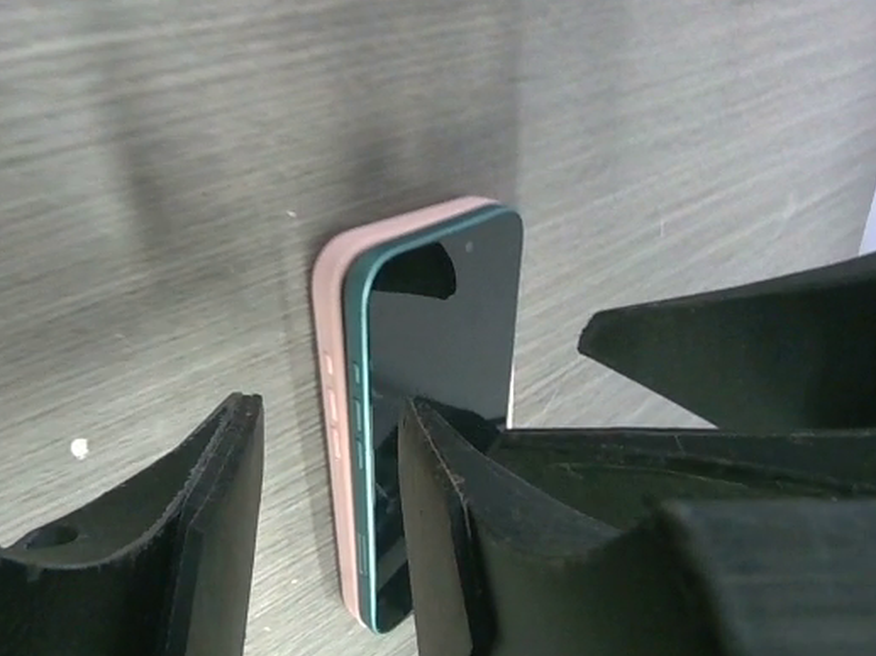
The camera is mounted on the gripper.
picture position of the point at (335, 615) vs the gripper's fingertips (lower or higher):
lower
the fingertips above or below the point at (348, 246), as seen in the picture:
below
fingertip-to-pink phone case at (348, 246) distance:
5.5 centimetres
